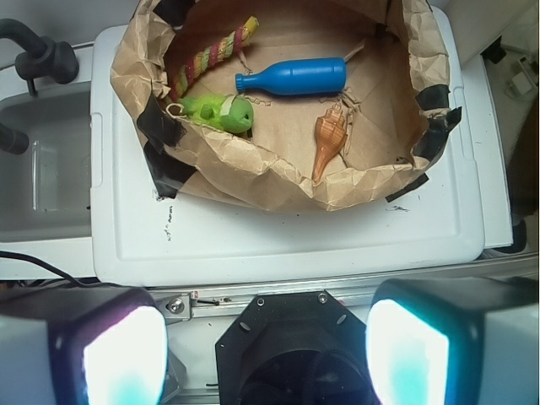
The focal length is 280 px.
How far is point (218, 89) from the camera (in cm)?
31.7
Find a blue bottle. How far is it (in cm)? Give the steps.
Pixel: (306, 76)
Edges: (235, 81), (346, 74)
Apparent size = sqrt((346 - 235)^2 + (81 - 74)^2) = 111 px
Real size ≈ 11.6 cm
Distance from the camera = focal length * real size / apparent size = 280 * 11.6 / 111 = 29.3 cm
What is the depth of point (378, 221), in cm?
29.7
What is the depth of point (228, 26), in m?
0.308
